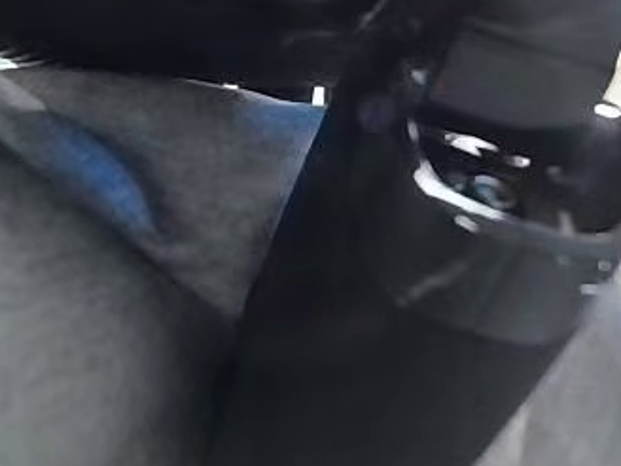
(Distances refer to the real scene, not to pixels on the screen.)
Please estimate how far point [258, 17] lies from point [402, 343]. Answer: 4.4 cm
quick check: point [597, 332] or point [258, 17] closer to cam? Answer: point [258, 17]
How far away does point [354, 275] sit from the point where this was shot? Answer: 7.3 cm
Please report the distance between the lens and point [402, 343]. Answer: 7.4 cm
